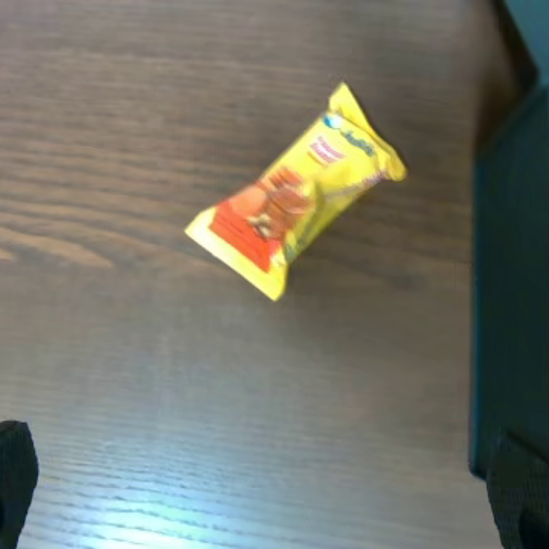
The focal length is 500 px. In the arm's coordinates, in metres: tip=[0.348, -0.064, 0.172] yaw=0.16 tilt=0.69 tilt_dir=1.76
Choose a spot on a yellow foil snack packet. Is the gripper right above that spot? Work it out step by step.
Yellow foil snack packet: at (260, 227)
Going straight down, the gripper lands at: (262, 412)
Offset right in the picture ≈ -0.003 m
Offset up in the picture ≈ 0.097 m
Picture right, in the arm's axes = (cos(yaw), sin(yaw)) = (cos(0.16), sin(0.16)) = (0.987, 0.159)
Picture up, in the arm's axes = (-sin(yaw), cos(yaw)) = (-0.159, 0.987)
Move = offset right × picture right + offset up × picture up = -0.003 × (0.987, 0.159) + 0.097 × (-0.159, 0.987) = (-0.018, 0.095) m
Target = tip + move = (0.348, -0.064) + (-0.018, 0.095) = (0.330, 0.031) m
Length of the move = √((-0.018)² + 0.095²) = 0.097 m
Lined up (within 0.02 m)? 0.097 ≥ 0.02, so no
